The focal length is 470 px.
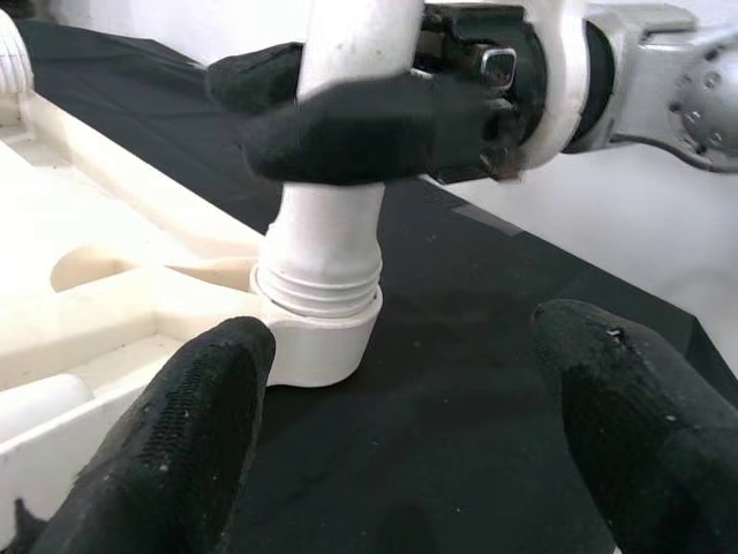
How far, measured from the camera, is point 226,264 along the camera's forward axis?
19.3cm

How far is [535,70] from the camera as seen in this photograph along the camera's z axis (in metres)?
0.149

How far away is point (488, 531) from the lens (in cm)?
16.3

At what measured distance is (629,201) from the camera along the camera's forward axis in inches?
14.78

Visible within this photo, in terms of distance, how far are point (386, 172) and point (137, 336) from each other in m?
0.128

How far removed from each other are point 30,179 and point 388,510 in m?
0.259

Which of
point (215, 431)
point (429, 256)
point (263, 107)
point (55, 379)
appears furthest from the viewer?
point (429, 256)

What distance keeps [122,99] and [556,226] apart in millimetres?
430

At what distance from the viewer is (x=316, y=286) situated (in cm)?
17.3

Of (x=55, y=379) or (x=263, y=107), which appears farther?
(x=263, y=107)

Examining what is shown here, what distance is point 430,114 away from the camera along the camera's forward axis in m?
0.113

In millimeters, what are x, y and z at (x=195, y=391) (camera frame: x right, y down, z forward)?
(-27, 17, 69)

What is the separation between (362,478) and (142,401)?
11.8 cm

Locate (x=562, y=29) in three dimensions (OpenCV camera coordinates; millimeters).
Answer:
(59, -80, 150)

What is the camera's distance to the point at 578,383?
0.256 feet

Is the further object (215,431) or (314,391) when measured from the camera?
(314,391)

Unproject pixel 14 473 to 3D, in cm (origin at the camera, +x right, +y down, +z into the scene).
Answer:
(-8.4, 4.5, 10.7)

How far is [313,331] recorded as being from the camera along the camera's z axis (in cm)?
18.0

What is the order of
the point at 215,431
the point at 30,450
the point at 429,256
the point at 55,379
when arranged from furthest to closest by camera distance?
1. the point at 429,256
2. the point at 55,379
3. the point at 30,450
4. the point at 215,431

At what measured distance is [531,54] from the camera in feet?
0.489

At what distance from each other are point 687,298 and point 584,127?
25.8cm

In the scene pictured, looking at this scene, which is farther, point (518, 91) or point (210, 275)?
point (210, 275)

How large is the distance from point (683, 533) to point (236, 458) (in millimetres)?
63
